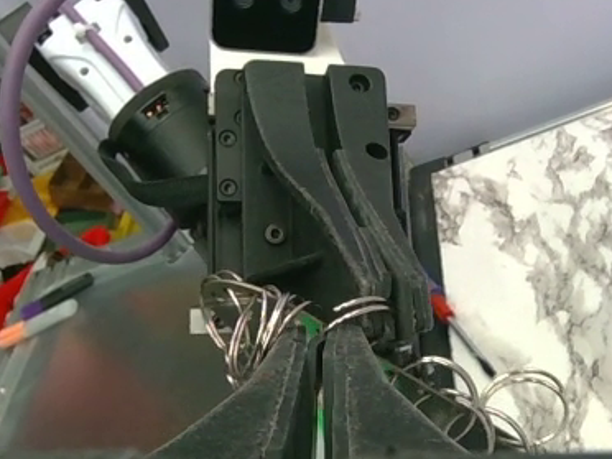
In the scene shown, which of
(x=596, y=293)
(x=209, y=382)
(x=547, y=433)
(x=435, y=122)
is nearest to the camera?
(x=547, y=433)

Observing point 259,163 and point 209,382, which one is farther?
point 209,382

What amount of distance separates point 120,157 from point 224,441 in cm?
25.9

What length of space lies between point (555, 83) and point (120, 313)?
1.829ft

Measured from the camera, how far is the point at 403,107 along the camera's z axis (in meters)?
0.251

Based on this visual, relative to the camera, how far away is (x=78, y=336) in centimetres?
80.0

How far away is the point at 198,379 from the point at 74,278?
12.68 inches

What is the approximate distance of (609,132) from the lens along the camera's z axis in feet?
1.907

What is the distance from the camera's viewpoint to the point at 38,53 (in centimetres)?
43.0

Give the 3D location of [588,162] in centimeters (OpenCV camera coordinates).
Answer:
(25.6, -6.1, 57.0)

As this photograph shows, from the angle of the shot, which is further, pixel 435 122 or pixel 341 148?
pixel 435 122

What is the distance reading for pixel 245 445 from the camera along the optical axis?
8.0cm

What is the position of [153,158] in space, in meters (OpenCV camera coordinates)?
(-0.070, -0.033, 0.306)

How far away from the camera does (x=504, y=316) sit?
1.637ft

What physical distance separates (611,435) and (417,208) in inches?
12.34

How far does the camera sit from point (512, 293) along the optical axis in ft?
1.676

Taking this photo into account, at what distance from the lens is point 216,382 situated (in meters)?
0.614

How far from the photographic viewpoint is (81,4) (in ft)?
1.398

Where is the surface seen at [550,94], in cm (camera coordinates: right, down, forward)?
(25.7, -14.2, 66.7)

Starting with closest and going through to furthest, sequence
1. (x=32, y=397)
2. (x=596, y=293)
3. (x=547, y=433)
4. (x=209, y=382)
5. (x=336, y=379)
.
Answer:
(x=336, y=379) → (x=547, y=433) → (x=596, y=293) → (x=209, y=382) → (x=32, y=397)

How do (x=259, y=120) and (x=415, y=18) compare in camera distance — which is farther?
(x=415, y=18)

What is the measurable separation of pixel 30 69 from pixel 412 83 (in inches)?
15.14

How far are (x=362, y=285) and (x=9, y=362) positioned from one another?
80.5 centimetres
